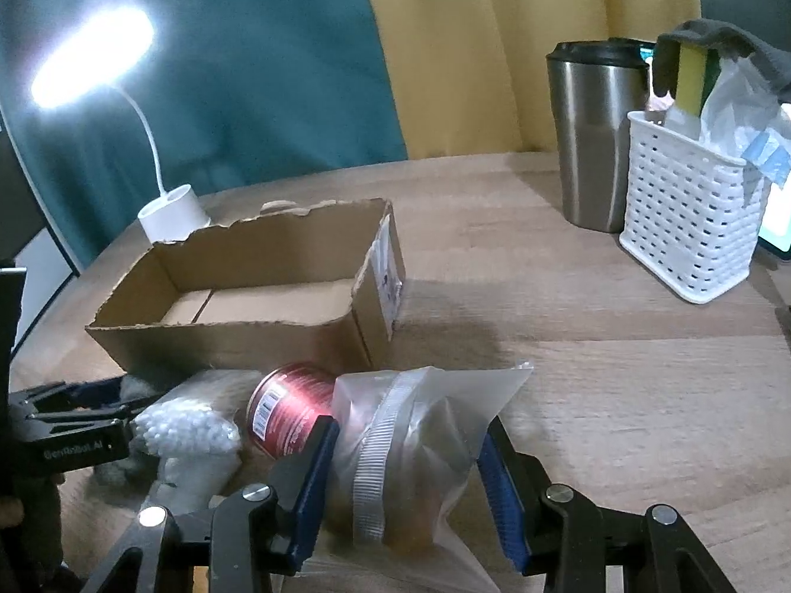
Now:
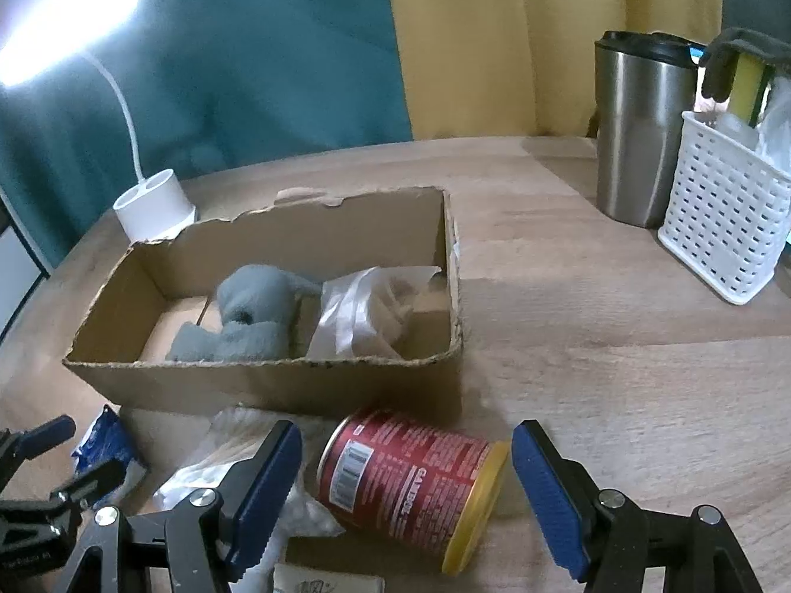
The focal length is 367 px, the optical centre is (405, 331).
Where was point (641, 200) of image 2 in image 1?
[602, 205]
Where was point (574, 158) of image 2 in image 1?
[550, 172]
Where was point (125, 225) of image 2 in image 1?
[148, 231]
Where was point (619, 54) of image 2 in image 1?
[566, 64]
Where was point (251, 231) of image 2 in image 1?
[243, 236]
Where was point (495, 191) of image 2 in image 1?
[467, 205]
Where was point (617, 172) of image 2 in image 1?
[573, 181]
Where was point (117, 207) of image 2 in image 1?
[141, 216]
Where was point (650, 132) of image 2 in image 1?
[603, 136]
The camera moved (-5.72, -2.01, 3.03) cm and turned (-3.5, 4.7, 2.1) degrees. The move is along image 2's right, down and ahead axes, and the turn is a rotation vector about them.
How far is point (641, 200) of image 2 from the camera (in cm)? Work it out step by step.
Match in image 1: (602, 205)
Lens distortion: too large to triangulate
Estimated depth ≈ 24.5 cm
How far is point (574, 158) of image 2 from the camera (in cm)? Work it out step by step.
Match in image 1: (550, 172)
Lens distortion: too large to triangulate
Estimated depth ≈ 36.0 cm
